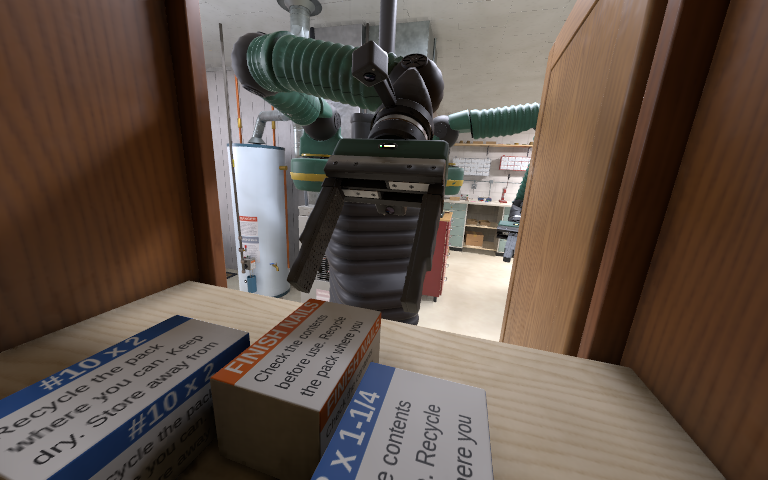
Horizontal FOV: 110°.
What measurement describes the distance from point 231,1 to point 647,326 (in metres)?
2.435

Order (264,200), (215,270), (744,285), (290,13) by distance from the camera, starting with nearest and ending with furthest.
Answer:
(744,285) → (215,270) → (290,13) → (264,200)

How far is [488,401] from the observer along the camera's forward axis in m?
0.172

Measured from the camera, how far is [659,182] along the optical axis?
0.193m

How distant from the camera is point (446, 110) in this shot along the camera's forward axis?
4330 mm

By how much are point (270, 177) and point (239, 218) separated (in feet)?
1.484

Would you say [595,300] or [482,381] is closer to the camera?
[482,381]

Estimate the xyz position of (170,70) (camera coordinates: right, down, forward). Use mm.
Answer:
(-220, -175, 281)

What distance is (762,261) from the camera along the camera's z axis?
130 millimetres

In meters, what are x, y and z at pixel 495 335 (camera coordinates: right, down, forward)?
(0.940, 0.805, 2.303)

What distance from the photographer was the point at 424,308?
270.1cm

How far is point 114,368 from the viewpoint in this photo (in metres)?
0.124

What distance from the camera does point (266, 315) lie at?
0.847 ft

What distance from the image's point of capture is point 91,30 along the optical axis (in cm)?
22.1

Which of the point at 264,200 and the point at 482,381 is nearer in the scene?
the point at 482,381

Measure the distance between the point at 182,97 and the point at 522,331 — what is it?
59.2 cm

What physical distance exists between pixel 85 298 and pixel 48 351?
0.172ft

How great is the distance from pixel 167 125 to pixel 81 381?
0.265 metres

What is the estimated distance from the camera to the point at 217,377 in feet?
0.400

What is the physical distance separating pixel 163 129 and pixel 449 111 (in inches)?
185.99

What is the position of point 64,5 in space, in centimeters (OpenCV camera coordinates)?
(-24.0, -17.6, 20.5)

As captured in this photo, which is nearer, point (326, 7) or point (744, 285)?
point (744, 285)

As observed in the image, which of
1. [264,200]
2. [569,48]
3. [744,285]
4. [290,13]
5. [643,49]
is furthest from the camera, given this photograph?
[264,200]
